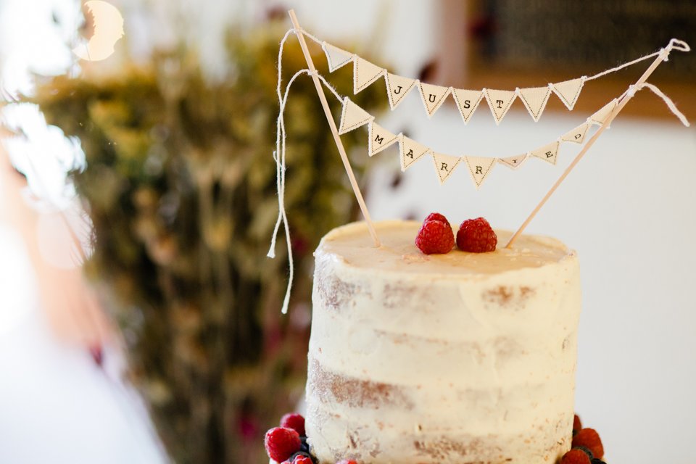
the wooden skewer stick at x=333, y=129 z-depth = 26.2 inches
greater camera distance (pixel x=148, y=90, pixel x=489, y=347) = Pixel x=148, y=90
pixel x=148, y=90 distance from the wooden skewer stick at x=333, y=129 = 13.1 inches
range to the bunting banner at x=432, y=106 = 26.2 inches
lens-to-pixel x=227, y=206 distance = 37.2 inches
